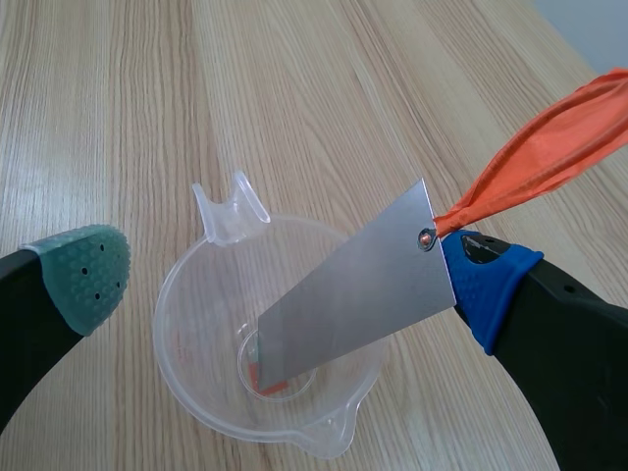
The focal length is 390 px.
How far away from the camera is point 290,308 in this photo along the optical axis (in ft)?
0.580

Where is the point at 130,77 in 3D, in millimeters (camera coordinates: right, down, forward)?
(-171, -142, 344)

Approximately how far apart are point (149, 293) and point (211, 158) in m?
0.116

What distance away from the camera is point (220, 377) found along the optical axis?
221 mm

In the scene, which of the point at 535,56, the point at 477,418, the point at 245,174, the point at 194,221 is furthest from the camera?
the point at 535,56

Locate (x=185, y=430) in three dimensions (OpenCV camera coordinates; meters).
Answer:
(-0.073, 0.107, 0.206)

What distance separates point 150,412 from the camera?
209 millimetres

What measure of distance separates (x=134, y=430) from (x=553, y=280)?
216 millimetres

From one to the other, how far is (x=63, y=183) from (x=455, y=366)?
0.990 ft

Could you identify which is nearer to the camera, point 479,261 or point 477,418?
point 479,261

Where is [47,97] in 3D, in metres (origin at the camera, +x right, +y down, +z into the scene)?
(-0.234, -0.117, 0.325)

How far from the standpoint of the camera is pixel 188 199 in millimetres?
281

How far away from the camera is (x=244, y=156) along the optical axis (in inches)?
12.03

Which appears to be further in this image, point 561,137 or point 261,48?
point 261,48

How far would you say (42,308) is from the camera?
8.2 centimetres

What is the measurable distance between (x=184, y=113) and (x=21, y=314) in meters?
0.280

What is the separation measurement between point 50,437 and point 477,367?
0.242m

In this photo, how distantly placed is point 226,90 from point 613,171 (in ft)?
1.125

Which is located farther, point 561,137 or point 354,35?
point 354,35

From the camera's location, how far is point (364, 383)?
142 mm

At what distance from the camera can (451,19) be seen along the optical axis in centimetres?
42.7

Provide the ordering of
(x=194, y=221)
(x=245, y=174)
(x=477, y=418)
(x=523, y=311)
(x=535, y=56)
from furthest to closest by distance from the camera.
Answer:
(x=535, y=56) → (x=245, y=174) → (x=194, y=221) → (x=477, y=418) → (x=523, y=311)

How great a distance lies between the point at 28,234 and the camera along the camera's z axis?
0.848ft
